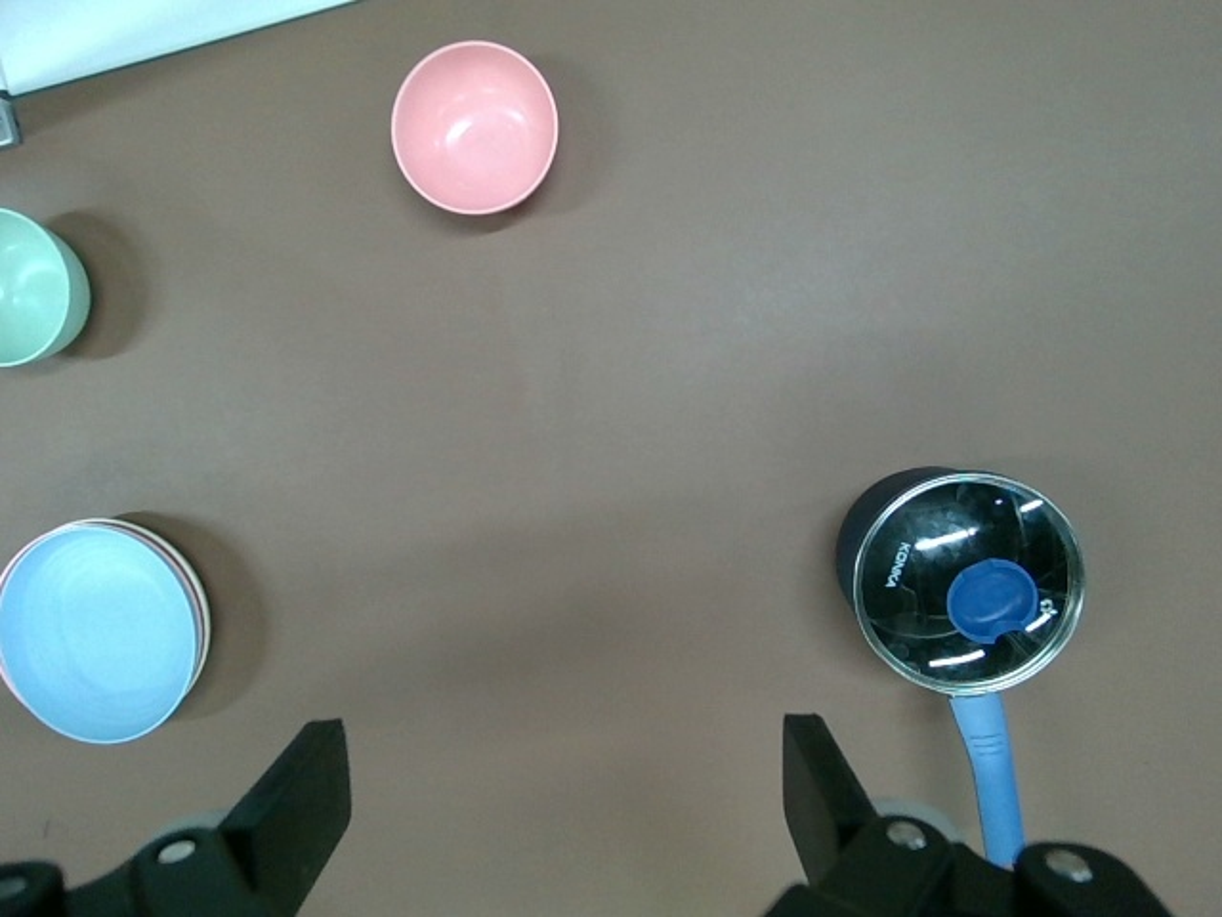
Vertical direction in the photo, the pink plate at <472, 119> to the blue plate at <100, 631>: down.
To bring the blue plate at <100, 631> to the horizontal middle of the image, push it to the right.
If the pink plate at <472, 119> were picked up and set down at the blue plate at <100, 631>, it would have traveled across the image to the left.
